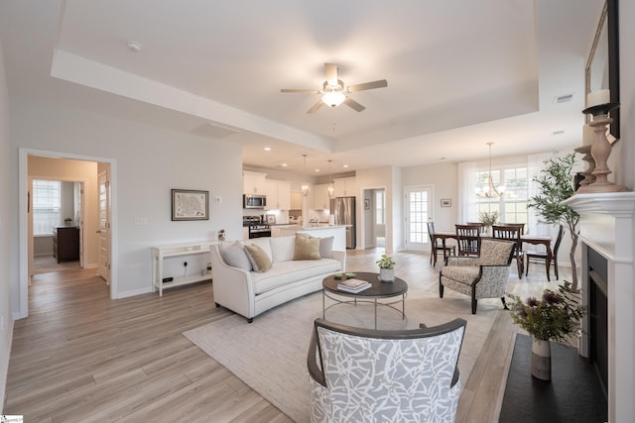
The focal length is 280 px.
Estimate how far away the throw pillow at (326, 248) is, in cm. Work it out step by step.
Endpoints: (327, 236), (325, 258)
Actual size ≈ 36.7 cm
Size in the image = √((327 − 325)² + (258 − 236)²) = 22 px
Distance from the camera = focal length × actual size ÷ size in the image = 280 × 36.7 ÷ 22 = 467.1 cm
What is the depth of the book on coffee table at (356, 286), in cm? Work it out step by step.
Endpoints: (338, 283), (368, 288)
Actual size ≈ 32.4 cm
Size in the image = √((368 − 338)² + (288 − 283)²) = 30 px
Distance from the camera = focal length × actual size ÷ size in the image = 280 × 32.4 ÷ 30 = 302.4 cm
